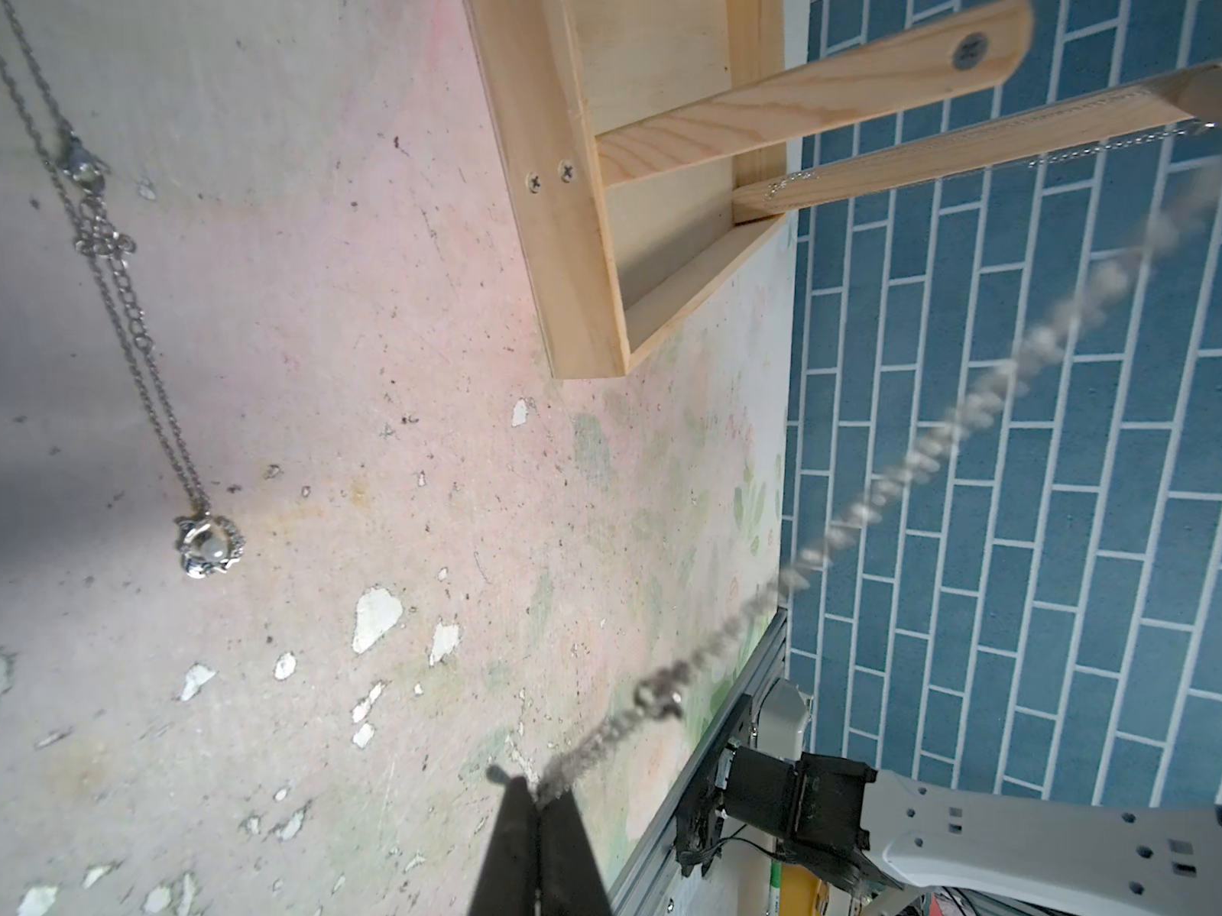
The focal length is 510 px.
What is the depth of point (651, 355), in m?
0.33
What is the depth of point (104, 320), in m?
0.11
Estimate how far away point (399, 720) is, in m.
0.19
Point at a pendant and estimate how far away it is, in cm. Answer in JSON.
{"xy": [209, 539], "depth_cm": 13.1}
